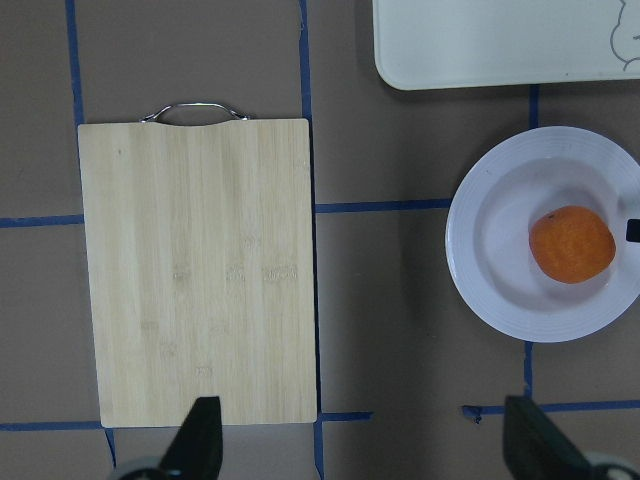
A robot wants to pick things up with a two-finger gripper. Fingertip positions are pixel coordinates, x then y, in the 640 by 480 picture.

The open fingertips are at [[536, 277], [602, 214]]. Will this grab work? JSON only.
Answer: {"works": true}

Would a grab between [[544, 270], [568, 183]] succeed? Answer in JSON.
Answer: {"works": false, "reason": "slips"}

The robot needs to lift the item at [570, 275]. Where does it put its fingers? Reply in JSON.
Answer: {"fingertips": [[553, 285], [581, 199]]}

